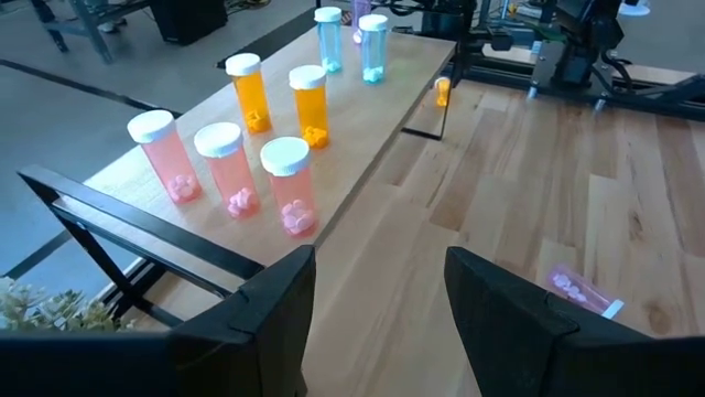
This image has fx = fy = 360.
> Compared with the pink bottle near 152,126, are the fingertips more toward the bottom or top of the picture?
Bottom
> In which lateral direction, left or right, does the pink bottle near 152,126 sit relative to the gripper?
Left
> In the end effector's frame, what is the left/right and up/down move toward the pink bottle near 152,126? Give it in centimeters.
Left: 13.4 cm; up: 2.5 cm
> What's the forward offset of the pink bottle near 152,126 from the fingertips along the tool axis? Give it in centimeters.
~12.2 cm
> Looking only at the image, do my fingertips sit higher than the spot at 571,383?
Yes
